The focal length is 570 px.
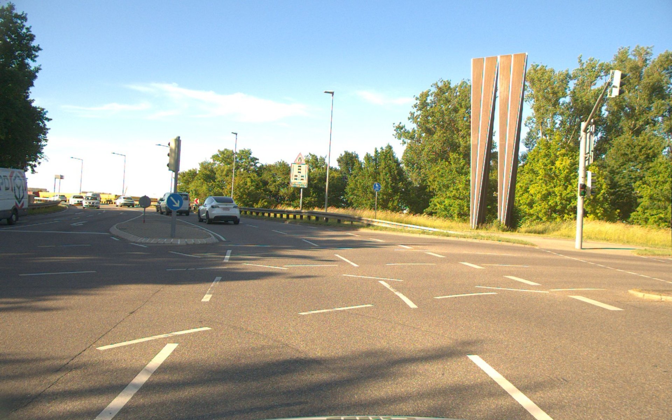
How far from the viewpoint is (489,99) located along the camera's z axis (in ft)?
133

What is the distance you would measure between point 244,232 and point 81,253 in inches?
485

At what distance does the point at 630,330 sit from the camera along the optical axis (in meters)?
7.48

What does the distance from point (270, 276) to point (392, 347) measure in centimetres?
619

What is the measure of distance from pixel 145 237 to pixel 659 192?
59678 mm

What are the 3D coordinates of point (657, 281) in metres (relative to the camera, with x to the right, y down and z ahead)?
(7.95, 1.80, 14.21)

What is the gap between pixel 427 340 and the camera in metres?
6.68

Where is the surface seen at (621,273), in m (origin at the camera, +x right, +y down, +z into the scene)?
(7.77, 1.78, 15.71)

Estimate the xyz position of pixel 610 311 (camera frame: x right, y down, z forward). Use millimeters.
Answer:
(4261, 1585, 8958)

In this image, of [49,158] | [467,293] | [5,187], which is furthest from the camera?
[49,158]

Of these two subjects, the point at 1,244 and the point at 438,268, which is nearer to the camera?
the point at 438,268

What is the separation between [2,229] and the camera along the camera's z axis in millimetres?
24110

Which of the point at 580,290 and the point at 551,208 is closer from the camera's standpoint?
the point at 580,290

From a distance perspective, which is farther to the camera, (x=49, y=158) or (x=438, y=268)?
(x=49, y=158)

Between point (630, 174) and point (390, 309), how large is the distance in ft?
245

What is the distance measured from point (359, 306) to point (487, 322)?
1.99 meters

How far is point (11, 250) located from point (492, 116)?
32934 millimetres

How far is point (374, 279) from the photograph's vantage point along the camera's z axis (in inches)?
482

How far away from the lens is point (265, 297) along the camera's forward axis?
9493mm

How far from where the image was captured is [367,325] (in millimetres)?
7446

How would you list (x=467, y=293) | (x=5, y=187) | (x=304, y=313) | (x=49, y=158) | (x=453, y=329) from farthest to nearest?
1. (x=49, y=158)
2. (x=5, y=187)
3. (x=467, y=293)
4. (x=304, y=313)
5. (x=453, y=329)

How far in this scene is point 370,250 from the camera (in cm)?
1964

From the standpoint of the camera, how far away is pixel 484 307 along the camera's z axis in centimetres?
913
